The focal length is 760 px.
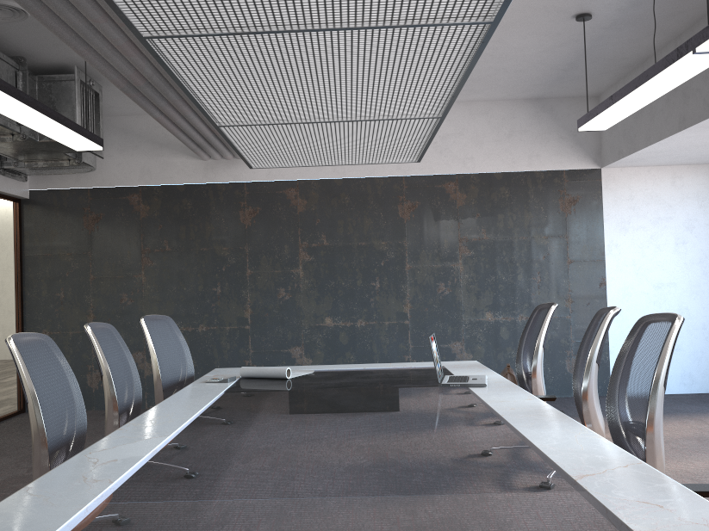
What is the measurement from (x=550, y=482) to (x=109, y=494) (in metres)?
1.27

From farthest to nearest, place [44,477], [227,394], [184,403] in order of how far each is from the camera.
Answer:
[227,394]
[184,403]
[44,477]

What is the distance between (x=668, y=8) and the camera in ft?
19.3

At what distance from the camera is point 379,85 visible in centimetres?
380

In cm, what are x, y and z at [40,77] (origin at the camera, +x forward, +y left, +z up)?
(661, 277, 165)

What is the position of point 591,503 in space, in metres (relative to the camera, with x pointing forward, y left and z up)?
(1.99, -0.61, -0.61)

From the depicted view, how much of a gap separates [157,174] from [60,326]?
206 cm

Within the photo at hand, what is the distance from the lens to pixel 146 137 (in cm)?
865

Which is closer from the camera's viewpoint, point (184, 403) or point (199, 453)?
point (199, 453)

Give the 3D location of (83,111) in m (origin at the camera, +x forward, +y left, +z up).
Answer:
(6.88, 2.47, 1.41)

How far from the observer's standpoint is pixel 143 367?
338 inches

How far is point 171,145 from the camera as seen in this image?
865 centimetres

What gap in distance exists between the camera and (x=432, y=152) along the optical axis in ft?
28.4

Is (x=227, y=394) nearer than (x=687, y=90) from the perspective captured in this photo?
Yes

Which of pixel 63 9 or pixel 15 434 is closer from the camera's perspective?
pixel 63 9

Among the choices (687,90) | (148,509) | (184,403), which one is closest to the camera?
(148,509)

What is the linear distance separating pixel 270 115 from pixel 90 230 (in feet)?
16.3

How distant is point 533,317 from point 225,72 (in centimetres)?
285

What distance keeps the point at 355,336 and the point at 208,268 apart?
6.03 feet

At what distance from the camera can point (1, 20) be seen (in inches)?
209

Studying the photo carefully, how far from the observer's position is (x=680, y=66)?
13.8 ft

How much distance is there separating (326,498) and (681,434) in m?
5.22

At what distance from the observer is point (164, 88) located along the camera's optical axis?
18.1ft
